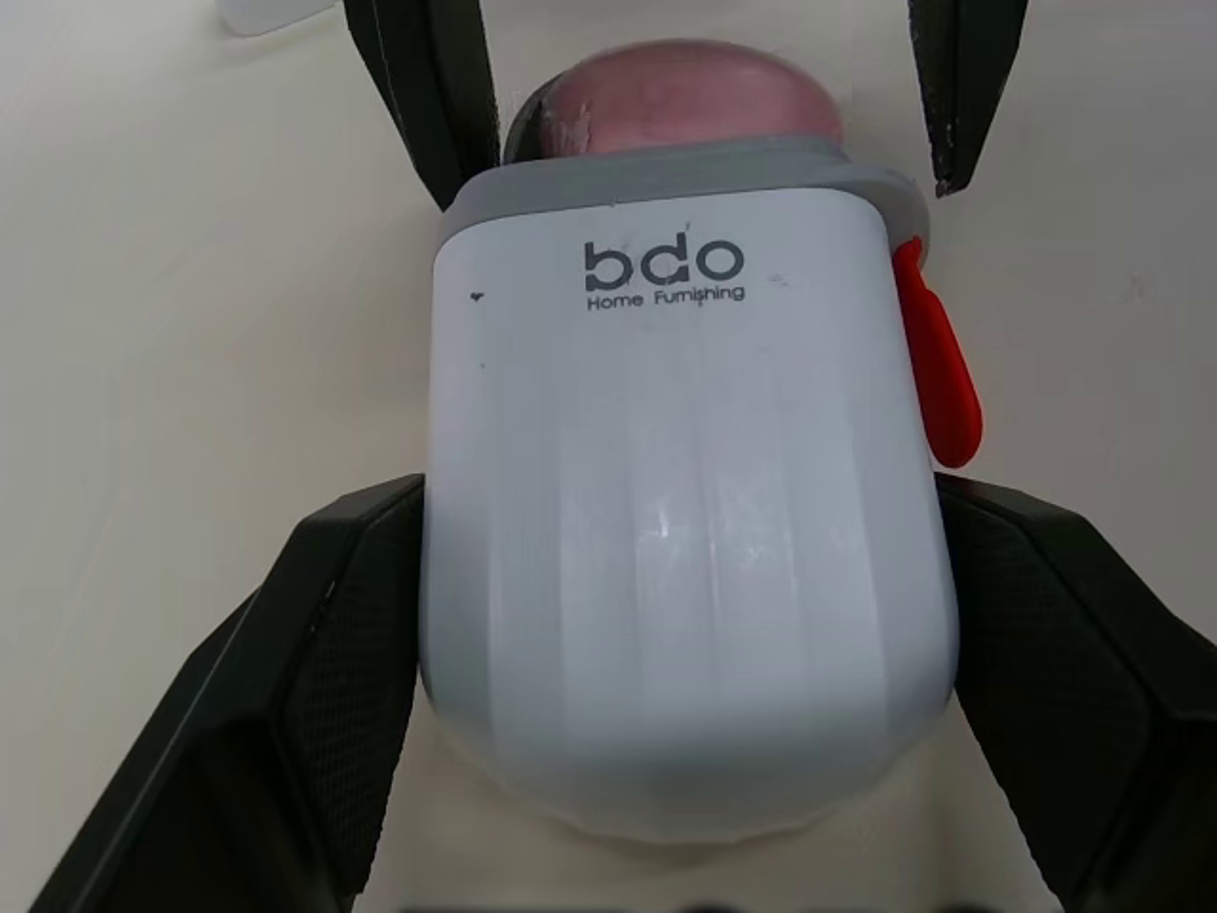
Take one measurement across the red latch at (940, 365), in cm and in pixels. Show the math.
Actual size ≈ 3.4 cm
Edge pixels: (909, 242), (965, 465)
Size in the image = sqrt((965 - 909)^2 + (465 - 242)^2) = 230 px
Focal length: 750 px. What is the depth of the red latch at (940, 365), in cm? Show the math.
Distance from the camera = focal length * actual size / size in the image = 750 * 3.4 / 230 = 11.1 cm
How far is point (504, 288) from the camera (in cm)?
9.3
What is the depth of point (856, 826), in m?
0.082
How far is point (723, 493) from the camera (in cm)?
7.8
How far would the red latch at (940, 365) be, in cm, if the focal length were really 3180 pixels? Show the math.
Distance from the camera = focal length * actual size / size in the image = 3180 * 3.4 / 230 = 47.0 cm
